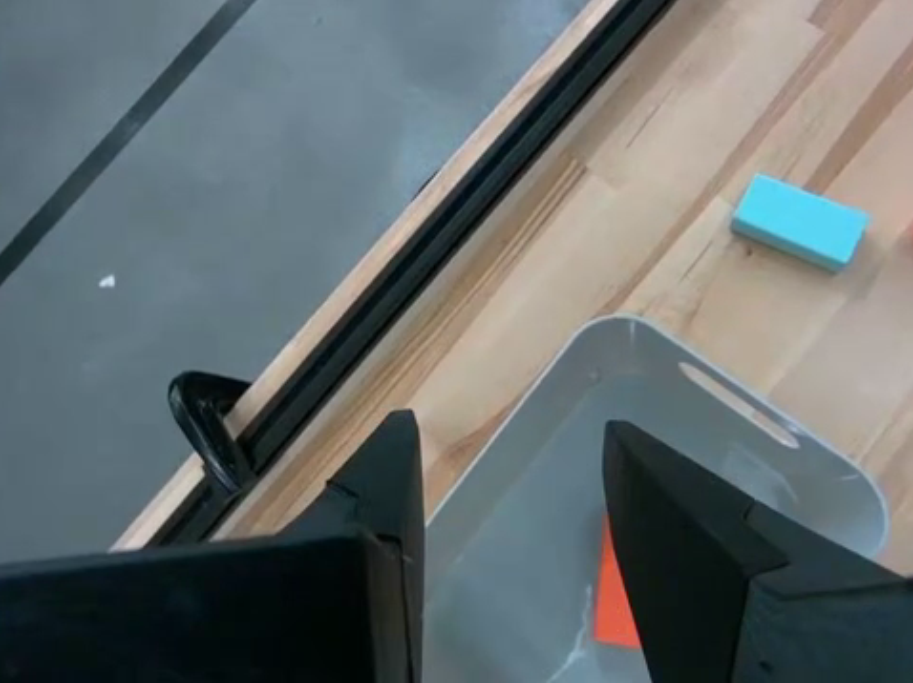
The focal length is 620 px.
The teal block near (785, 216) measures 0.033 m across.
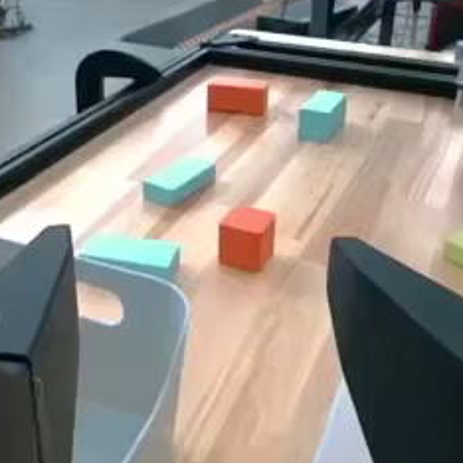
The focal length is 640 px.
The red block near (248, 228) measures 0.035 m across.
